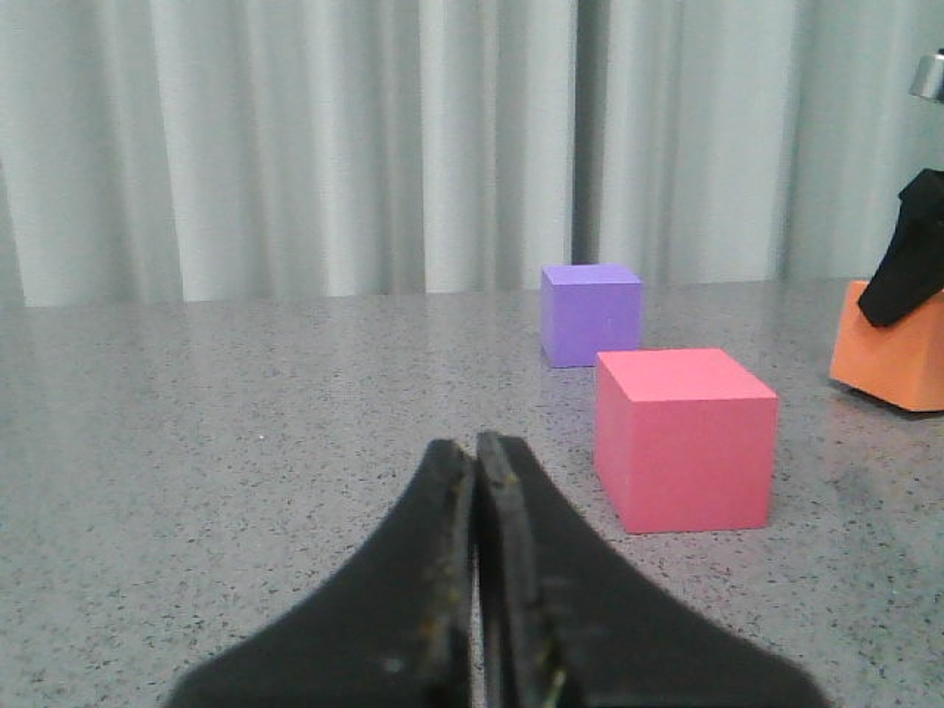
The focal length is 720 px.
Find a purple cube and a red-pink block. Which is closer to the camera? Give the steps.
Purple cube: at (592, 303), depth ≈ 49.4 cm
Red-pink block: at (686, 419), depth ≈ 29.3 cm
Depths: 29.3 < 49.4
Closer: red-pink block
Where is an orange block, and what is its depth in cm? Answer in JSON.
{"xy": [893, 362], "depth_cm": 41.7}
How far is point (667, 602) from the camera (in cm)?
6.4
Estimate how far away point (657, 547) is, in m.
0.30
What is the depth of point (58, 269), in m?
0.69
